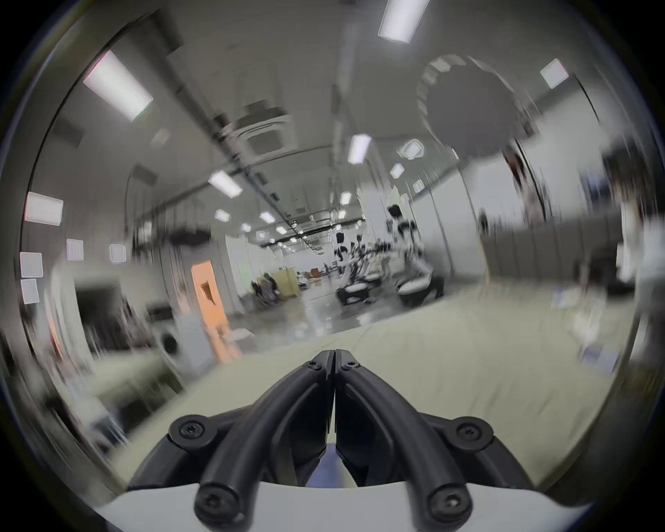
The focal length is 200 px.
Which would the camera see as farther away: point (354, 195) or point (214, 357)? Answer in a sentence. I'd go with point (354, 195).
how far away is point (461, 304) from the camera in this shot
Report lengths in m. Roughly is fine. Tell me briefly. 1.0m, roughly.
How far apart are point (384, 147) and point (461, 304) in real space, point to point? Report lengths in m. Roughly is fine. Tell me briefly. About 8.1m, straight-line.
